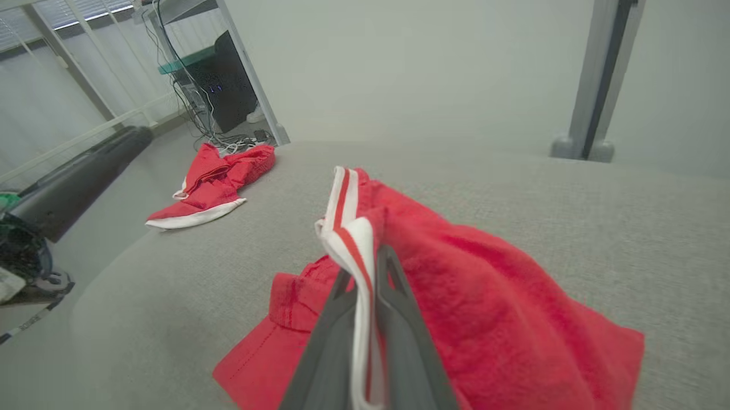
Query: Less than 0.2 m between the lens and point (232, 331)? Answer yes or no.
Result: No.
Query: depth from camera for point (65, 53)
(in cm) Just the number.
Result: 185.1
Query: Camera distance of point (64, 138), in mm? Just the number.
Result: 1948
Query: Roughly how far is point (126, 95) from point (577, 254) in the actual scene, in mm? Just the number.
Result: 3071
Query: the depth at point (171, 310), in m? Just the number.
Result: 0.301
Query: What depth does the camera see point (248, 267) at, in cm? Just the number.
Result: 30.9
